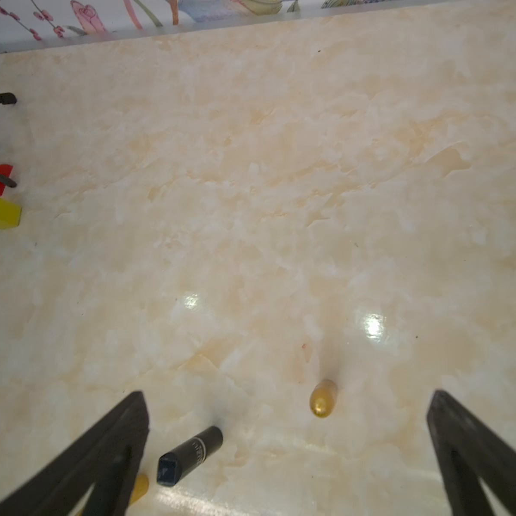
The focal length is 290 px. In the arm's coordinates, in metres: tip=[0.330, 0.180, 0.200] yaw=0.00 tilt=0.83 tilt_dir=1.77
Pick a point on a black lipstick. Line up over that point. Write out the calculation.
Black lipstick: at (190, 455)
Spot straight below the gripper: (330, 378)
Offset right in the picture ≈ -0.106 m
Offset up in the picture ≈ -0.051 m
Picture right, in the arm's axes = (cos(yaw), sin(yaw)) = (cos(0.00), sin(0.00)) = (1.000, 0.000)
Picture up, in the arm's axes = (-sin(yaw), cos(yaw)) = (0.000, 1.000)
Move = offset right * picture right + offset up * picture up = -0.106 * (1.000, 0.000) + (-0.051) * (0.000, 1.000) = (-0.106, -0.051) m
New position = tip + move = (0.330, 0.180) + (-0.106, -0.051) = (0.224, 0.129) m
Length of the move = sqrt((-0.106)^2 + (-0.051)^2) = 0.118 m
Lined up before the move (within 0.02 m)? 0.118 >= 0.02, so no
